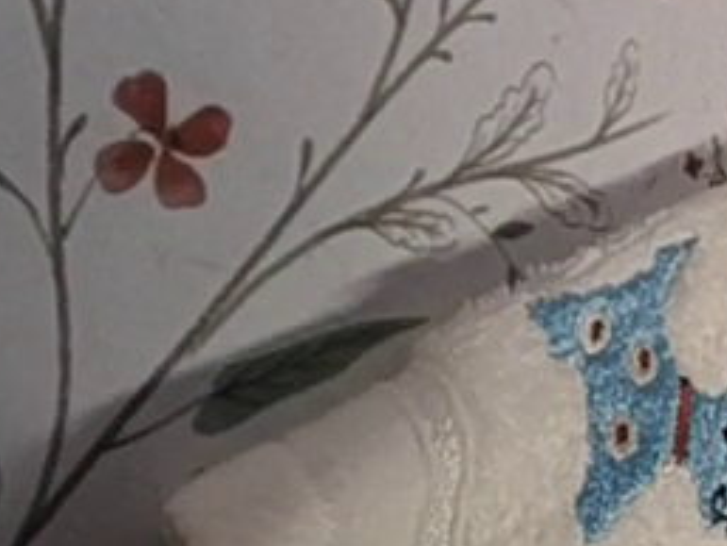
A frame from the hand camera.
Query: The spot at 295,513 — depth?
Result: Close to 10.1 cm.
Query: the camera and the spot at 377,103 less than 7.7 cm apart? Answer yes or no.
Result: no
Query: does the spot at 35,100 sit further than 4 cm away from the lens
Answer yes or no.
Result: yes
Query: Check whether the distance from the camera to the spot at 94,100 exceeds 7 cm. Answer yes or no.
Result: yes
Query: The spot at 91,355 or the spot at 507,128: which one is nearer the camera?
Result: Going with the spot at 91,355.
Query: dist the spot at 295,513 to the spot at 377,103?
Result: approx 4.6 cm
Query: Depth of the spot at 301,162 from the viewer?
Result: Around 10.2 cm.
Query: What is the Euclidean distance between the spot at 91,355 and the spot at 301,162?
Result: I get 3.0 cm.
